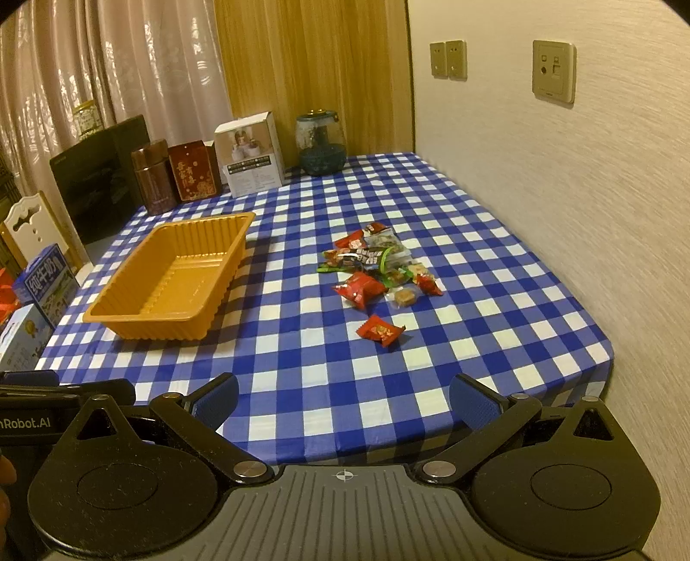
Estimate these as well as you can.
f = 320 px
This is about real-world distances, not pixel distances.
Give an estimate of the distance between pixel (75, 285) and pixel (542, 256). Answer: roughly 1371 millimeters
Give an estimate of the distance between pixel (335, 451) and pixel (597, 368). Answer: roughly 310 millimeters
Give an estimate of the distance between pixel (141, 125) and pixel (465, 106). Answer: roughly 1130 millimeters
